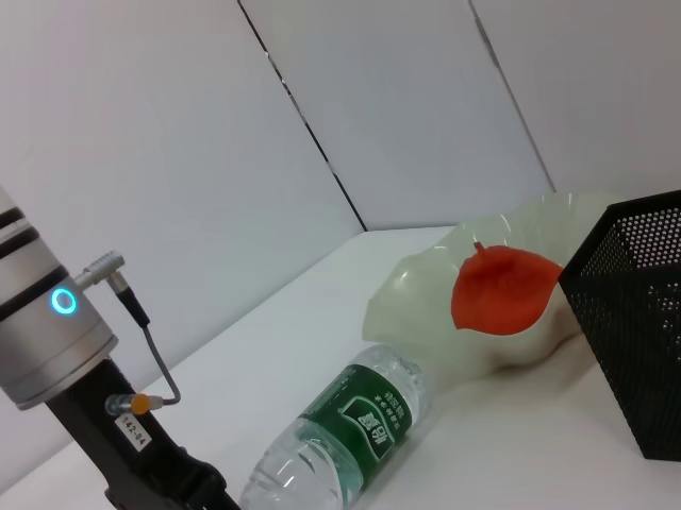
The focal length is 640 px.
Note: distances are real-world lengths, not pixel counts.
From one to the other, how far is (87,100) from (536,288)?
0.624 meters

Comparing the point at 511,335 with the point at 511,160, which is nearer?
the point at 511,335

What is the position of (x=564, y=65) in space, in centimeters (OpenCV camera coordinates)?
(17.9, -15.8, 53.6)

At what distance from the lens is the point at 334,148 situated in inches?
36.33

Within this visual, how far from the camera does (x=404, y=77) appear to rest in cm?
70.6

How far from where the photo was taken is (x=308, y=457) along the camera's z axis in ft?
1.283

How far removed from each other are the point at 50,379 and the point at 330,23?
0.555m

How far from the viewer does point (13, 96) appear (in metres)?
0.768

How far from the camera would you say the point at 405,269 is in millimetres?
572

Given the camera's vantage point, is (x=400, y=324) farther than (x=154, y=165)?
No

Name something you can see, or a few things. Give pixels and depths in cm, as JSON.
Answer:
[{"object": "bottle", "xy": [351, 428], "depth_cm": 40.1}]

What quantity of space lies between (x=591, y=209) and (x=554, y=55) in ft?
0.437

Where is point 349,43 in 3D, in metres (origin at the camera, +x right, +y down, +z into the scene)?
(0.002, -0.248, 0.751)

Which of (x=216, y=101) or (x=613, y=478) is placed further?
(x=216, y=101)

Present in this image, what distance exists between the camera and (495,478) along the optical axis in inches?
14.36

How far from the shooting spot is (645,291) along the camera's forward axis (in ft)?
0.891

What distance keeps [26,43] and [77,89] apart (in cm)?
7.4

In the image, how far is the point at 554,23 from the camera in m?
0.520
